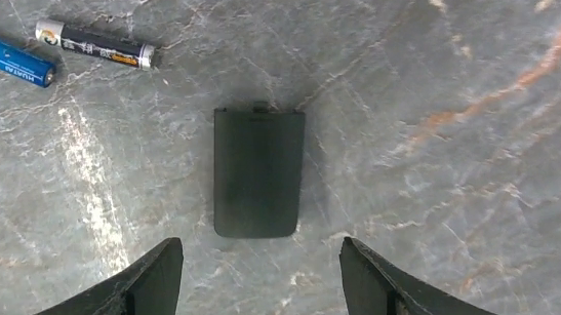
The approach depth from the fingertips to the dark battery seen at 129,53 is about 5.6 cm.
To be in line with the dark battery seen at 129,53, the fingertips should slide 4.8 cm to the left.
